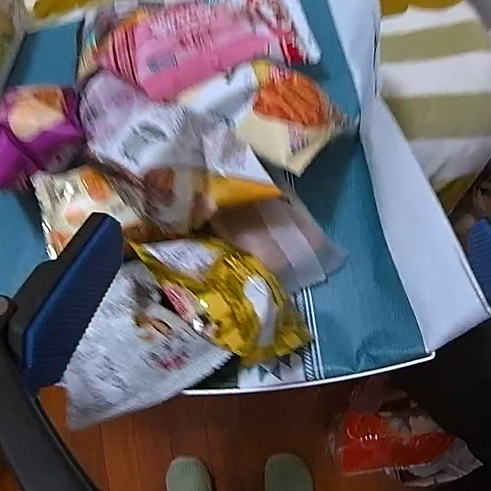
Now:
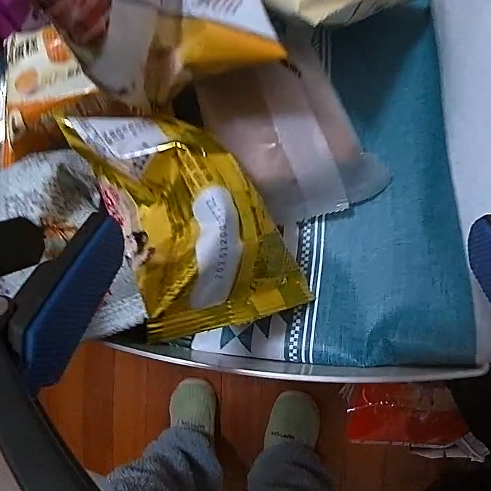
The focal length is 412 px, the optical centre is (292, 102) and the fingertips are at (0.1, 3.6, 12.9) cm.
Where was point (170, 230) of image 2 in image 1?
[227, 307]
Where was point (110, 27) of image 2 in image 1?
[174, 188]
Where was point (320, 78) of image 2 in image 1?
[294, 197]
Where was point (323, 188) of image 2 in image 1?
[308, 268]
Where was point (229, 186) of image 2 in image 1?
[262, 274]
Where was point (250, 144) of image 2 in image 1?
[256, 246]
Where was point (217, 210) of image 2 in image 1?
[261, 289]
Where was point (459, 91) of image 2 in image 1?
[387, 198]
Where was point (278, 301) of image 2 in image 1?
[297, 340]
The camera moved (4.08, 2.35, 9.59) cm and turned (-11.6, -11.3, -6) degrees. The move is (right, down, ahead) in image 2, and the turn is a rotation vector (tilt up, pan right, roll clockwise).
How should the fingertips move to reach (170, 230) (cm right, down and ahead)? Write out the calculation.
Match in image 1: (227, 307)
Lens distortion: large, but it mostly cancels out here
Corrected for the turn = (227, 307) rotated by (11.6, 11.3, 6) degrees = (296, 206)
Parallax in x = 296 − 170 = 126 px
Pixels from centre = 296 − 292 = 4 px
Depth = (focal length × move right − pixels from centre × move ahead) ÷ parallax = (412 × 4.08 − 4 × 9.59) ÷ 126 = (1680.96 − 38.36) ÷ 126 = 1642.6 ÷ 126 = 13.0 cm
Right of the camera ≈ -4.1 cm
Down from the camera ≈ 4.3 cm
Offset = (right, down, depth) − fingertips = (-4.1, 4.3, 13.0) − (0.1, 3.6, 12.9) = (-4.2, 0.7, 0.1) cm
Would the fingertips close on that exact spot? maybe
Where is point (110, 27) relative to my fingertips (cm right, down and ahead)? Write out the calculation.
Match in image 1: (174, 188)
Lens distortion: large, but it mostly cancels out here
Corrected for the turn = (174, 188) rotated by (11.6, 11.3, 6) degrees = (256, 94)
Parallax in x = 256 − 110 = 146 px
Pixels from centre = 256 − 292 = -36 px
Depth = (focal length × move right − pixels from centre × move ahead) ÷ parallax = (412 × 4.08 − (-36) × 9.59) ÷ 146 = (1680.96 − (-345.24)) ÷ 146 = 2026.2 ÷ 146 = 13.9 cm
Right of the camera ≈ -6.6 cm
Down from the camera ≈ -2.7 cm
Offset = (right, down, depth) − fingertips = (-6.6, -2.7, 13.9) − (0.1, 3.6, 12.9) = (-6.7, -6.3, 1.0) cm
Would the fingertips close on that exact spot? no
